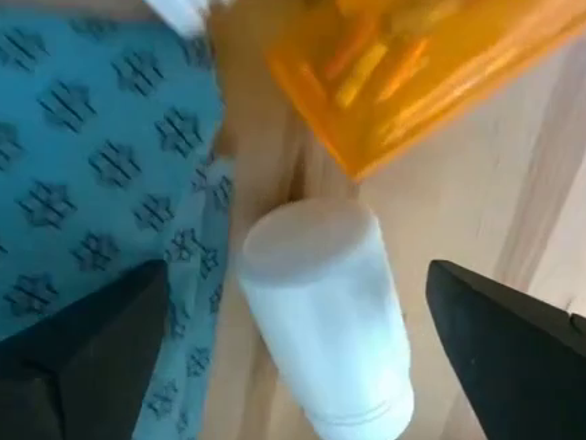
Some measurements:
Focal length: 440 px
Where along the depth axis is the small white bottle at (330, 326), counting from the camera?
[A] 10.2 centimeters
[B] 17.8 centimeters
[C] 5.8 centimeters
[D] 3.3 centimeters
[A] 10.2 centimeters
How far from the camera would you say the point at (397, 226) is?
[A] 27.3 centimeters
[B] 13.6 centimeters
[B] 13.6 centimeters
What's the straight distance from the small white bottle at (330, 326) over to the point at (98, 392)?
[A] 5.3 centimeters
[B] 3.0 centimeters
[A] 5.3 centimeters
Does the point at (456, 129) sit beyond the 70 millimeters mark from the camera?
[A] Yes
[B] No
[A] Yes
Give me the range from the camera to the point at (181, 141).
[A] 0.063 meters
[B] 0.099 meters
[B] 0.099 meters
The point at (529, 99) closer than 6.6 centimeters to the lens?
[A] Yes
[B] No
[B] No
